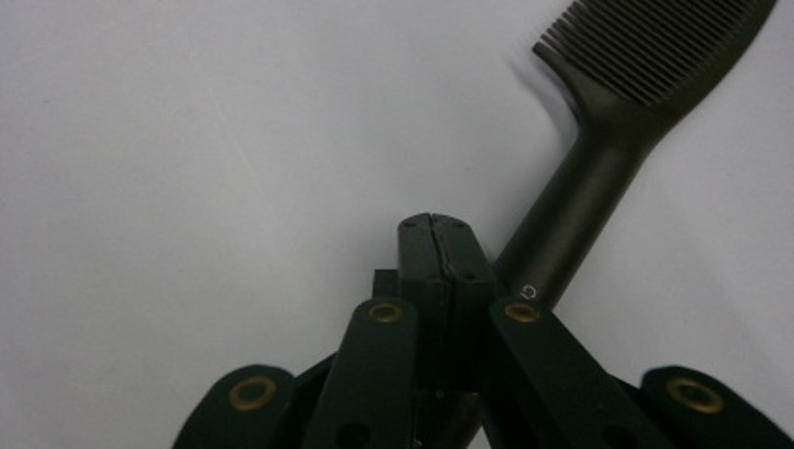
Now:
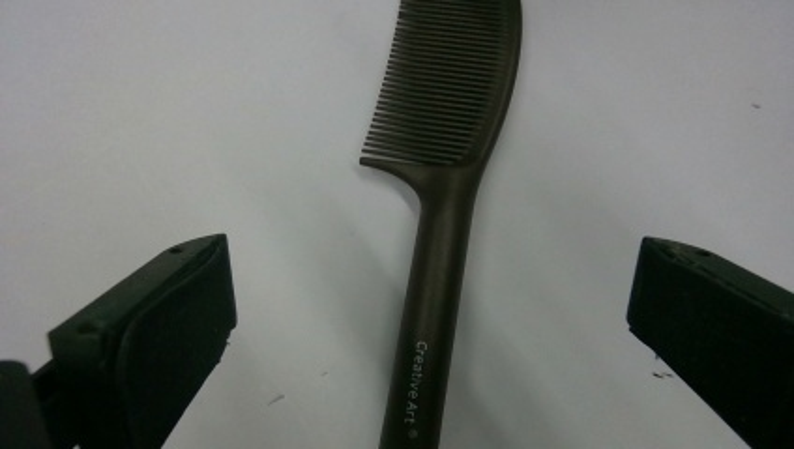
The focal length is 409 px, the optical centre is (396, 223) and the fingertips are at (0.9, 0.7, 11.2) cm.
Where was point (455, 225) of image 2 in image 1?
[615, 174]
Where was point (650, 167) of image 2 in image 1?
out of view
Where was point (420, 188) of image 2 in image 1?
[587, 113]
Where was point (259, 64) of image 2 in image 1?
out of view
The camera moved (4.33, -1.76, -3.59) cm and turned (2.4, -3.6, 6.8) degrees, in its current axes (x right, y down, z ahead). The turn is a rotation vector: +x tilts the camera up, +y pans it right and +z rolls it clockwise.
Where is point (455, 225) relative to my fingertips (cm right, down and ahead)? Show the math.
Same point in image 1: (615, 174)
Lens distortion: small
Corrected for the turn = (615, 174) rotated by (-2.4, 3.6, -6.8) degrees = (641, 162)
Shift in x = 641 − 455 = 186 px
Pixels from centre = 641 − 396 = 245 px
Depth = (focal length × move right − pixels from centre × move ahead) ÷ shift = (409 × 4.33 − 245 × (-3.59)) ÷ 186 = (1770.97 − (-879.55)) ÷ 186 = 2650.52 ÷ 186 = 14.3 cm
Right of the camera = (x − centre x) × depth ÷ focal length = (455 − 396) × 14.3 ÷ 409 = 2.1 cm
Down from the camera = (y − centre y) × depth ÷ focal length = (225 − 223) × 14.3 ÷ 409 = 0.1 cm
Offset = (right, down, depth) − fingertips = (2.1, 0.1, 14.3) − (0.9, 0.7, 11.2) = (1.2, -0.6, 3.1) cm
Between the fingers? no
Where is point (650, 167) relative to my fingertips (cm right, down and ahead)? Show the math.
Same point in image 1: out of view, so can't triangulate
Depth by eye ≈ 16.0 cm
Right of the camera ≈ 10.1 cm
Down from the camera ≈ -2.2 cm
Offset = (right, down, depth) − fingertips = (10.1, -2.2, 16.0) − (0.9, 0.7, 11.2) = (9.2, -2.9, 4.8) cm
Between the fingers? no
